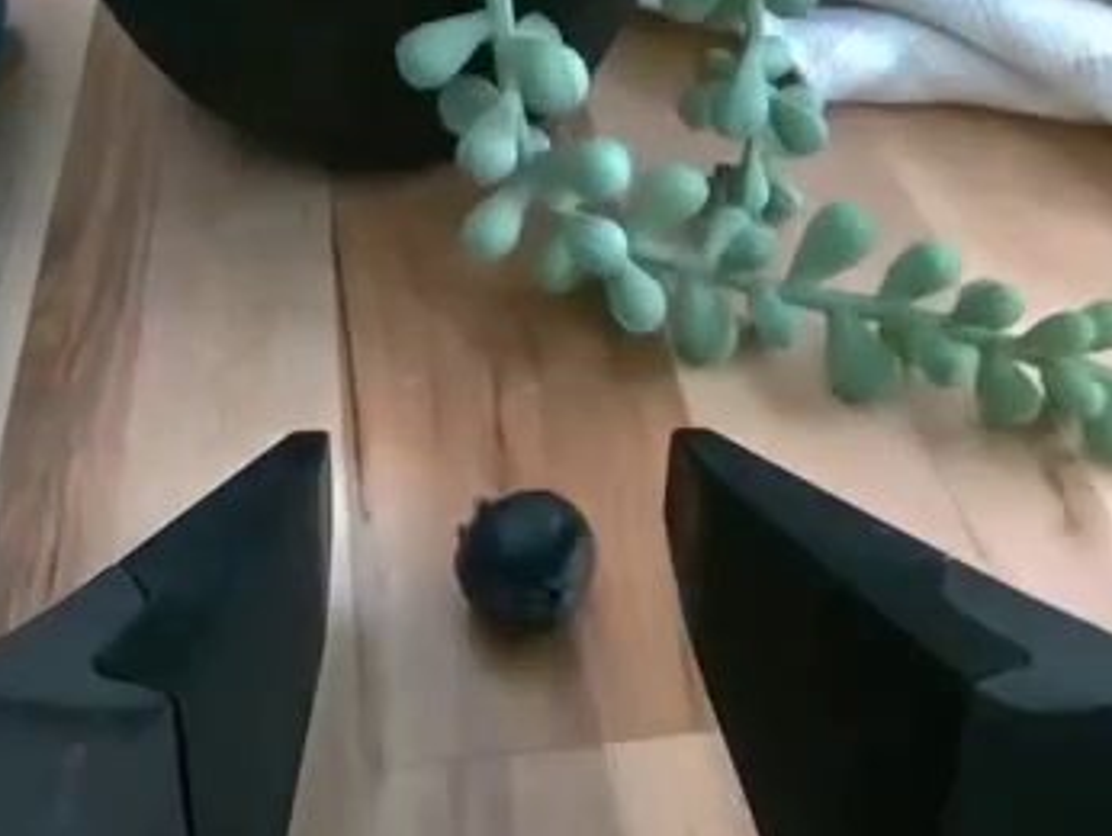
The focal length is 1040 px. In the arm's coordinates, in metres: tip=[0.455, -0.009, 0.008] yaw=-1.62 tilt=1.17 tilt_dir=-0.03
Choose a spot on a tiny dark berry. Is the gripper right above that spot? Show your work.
Tiny dark berry: pixel (522, 557)
Where the gripper would land: (517, 491)
Gap right in the picture ≈ -0.001 m
Gap up in the picture ≈ -0.008 m
Picture right, in the arm's axes = (cos(yaw), sin(yaw)) = (cos(-1.62), sin(-1.62)) = (-0.049, -0.999)
Picture up, in the arm's axes = (-sin(yaw), cos(yaw)) = (0.999, -0.049)
Move = gap right · picture right + gap up · picture up = -0.001 · (-0.049, -0.999) + (-0.008) · (0.999, -0.049) = (-0.008, 0.001) m
New position = tip + move = (0.455, -0.009) + (-0.008, 0.001) = (0.447, -0.008) m
Distance to move = √((-0.008)² + 0.001²) = 0.008 m
Lined up (within 0.02 m)? 0.008 < 0.02, so yes
